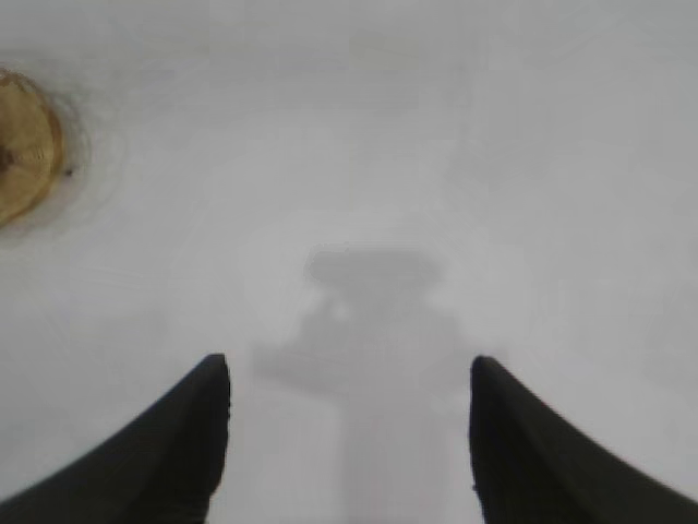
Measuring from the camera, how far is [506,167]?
40.4 centimetres

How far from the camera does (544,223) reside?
0.40 meters

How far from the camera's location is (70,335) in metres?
0.39

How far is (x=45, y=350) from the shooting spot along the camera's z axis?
39.3 cm

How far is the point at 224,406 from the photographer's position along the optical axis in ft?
0.38

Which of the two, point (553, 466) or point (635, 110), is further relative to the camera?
point (635, 110)

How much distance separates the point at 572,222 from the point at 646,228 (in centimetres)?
5.1

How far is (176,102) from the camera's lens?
413 mm

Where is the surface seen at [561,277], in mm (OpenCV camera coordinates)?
(146, 19, 393)

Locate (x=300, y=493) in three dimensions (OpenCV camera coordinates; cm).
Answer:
(-3.5, 16.3, 37.8)

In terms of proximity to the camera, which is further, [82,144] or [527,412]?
[82,144]

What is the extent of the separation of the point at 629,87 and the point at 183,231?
1.110 feet

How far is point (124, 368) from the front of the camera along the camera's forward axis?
0.39 m

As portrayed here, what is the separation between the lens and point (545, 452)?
0.08 metres

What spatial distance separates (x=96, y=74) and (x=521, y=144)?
315 mm

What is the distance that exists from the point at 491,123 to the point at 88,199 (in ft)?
0.97

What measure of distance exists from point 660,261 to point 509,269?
0.10m

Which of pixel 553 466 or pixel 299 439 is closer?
pixel 553 466

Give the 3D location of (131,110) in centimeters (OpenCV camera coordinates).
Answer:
(-16.2, -10.2, 41.3)

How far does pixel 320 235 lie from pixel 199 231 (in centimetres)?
8.7

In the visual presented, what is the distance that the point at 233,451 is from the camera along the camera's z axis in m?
0.38
